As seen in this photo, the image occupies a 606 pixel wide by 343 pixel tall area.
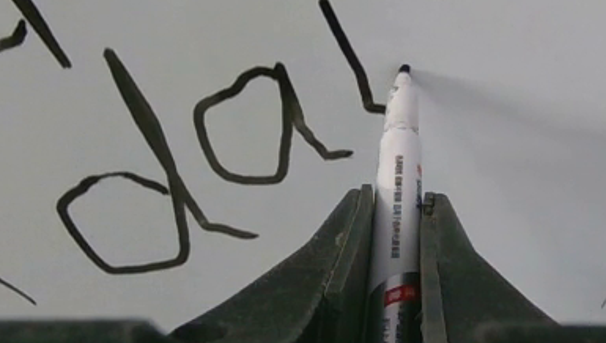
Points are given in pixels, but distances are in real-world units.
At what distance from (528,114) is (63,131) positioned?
0.413 feet

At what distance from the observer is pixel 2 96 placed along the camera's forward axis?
18.8 centimetres

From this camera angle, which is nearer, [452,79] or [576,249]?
[452,79]

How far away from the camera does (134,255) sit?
214 mm

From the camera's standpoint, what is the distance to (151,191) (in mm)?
202

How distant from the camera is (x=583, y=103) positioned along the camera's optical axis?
184 mm

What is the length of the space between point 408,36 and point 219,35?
48 millimetres

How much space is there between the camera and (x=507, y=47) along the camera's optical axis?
177 millimetres

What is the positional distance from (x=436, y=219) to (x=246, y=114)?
0.262 feet

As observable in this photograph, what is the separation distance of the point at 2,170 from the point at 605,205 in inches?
6.83

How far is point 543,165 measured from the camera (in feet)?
0.641

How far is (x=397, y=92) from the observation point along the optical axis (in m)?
0.172

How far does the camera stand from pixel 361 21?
175 millimetres

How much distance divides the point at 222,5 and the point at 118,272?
0.090 meters

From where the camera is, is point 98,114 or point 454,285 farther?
point 98,114

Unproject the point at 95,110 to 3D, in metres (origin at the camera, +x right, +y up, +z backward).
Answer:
(-0.053, 0.016, -0.189)

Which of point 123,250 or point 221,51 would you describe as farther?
point 123,250

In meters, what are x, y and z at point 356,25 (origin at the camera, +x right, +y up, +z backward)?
(0.014, 0.038, -0.175)

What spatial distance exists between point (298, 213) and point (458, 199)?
0.157 feet

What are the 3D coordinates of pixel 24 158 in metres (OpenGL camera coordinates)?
(-0.073, 0.004, -0.197)

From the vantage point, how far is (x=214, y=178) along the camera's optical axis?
20.0 cm

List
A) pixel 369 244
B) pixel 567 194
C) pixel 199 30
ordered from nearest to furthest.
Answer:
1. pixel 369 244
2. pixel 199 30
3. pixel 567 194

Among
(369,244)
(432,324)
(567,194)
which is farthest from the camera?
(567,194)
